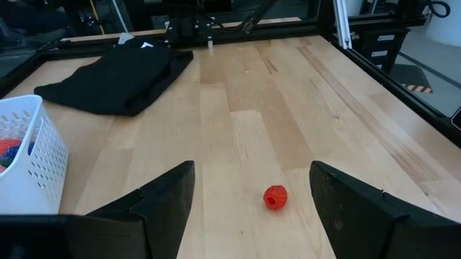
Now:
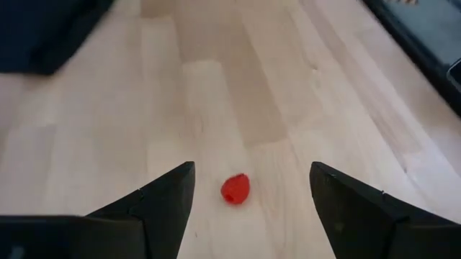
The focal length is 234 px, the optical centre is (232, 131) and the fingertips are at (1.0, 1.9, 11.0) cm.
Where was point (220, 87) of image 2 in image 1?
[260, 128]
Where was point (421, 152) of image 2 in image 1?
[441, 181]
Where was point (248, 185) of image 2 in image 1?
[286, 194]
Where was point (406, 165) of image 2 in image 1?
[427, 190]
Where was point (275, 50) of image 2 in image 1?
[303, 104]
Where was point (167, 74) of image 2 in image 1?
[218, 119]
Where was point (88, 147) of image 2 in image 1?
[157, 165]
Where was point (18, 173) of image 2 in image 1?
[104, 179]
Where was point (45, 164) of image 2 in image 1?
[124, 175]
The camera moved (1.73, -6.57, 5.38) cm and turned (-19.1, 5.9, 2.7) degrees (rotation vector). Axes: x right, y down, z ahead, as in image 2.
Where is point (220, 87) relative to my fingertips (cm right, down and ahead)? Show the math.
In image 1: (260, 128)
Lens distortion: small
With the camera's turn undone = (260, 128) rotated by (19.1, -5.9, -2.7) degrees = (234, 46)
Parallax in y = 46 - 87 = -41 px
Pixels from centre = 46 - 131 = -85 px
Depth = (focal length · move down - pixels from centre · move ahead) / parallax = (234 · (-6.57) - (-85) · 5.38) / (-41) = (-1537.38 - (-457.3)) / (-41) = -1080.08 / (-41) = 26.3 cm
Right of the camera = (x - centre x) · depth / focal length = (220 - 232) · 26.3 / 234 = -1.3 cm
Down from the camera = (y - centre y) · depth / focal length = (87 - 131) · 26.3 / 234 = -4.9 cm
From the fingertips = (right, down, depth) - fingertips = (-1.3, -4.9, 26.3) - (1.0, 1.9, 11.0) = (-2.3, -6.8, 15.3) cm
Would the fingertips close on that exact spot? no
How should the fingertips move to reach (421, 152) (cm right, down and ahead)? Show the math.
In image 1: (441, 181)
Lens distortion: small
With the camera's turn undone = (441, 181) rotated by (19.1, -5.9, -2.7) degrees = (400, 93)
Parallax in y = 93 - 152 = -59 px
Pixels from centre = 93 - 131 = -38 px
Depth = (focal length · move down - pixels from centre · move ahead) / parallax = (234 · (-6.57) - (-38) · 5.38) / (-59) = (-1537.38 - (-204.44)) / (-59) = -1332.94 / (-59) = 22.6 cm
Right of the camera ≈ 18.5 cm
Down from the camera ≈ 2.0 cm
From the fingertips = (right, down, depth) - fingertips = (18.5, 2.0, 22.6) - (1.0, 1.9, 11.0) = (17.5, 0.1, 11.6) cm
Would the fingertips close on that exact spot? no
